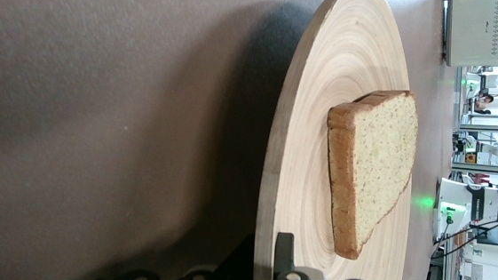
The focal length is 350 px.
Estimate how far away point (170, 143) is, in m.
0.14
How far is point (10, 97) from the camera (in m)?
0.09
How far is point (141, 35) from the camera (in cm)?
12.5
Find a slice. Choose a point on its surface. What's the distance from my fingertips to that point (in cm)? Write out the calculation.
Where the fingertips would meet: at (265, 266), depth ≈ 16.4 cm
Slice: at (371, 130), depth ≈ 25.3 cm
Ahead = object depth - fingertip depth = 25.3 - 16.4 = 8.9 cm
Right of the fingertips ≈ 7.3 cm
Down from the fingertips ≈ -6.7 cm
Straight-line distance = sqrt(ahead^2 + right^2 + down^2) = sqrt(8.9^2 + 7.3^2 + (-6.7)^2) = 13.3 cm
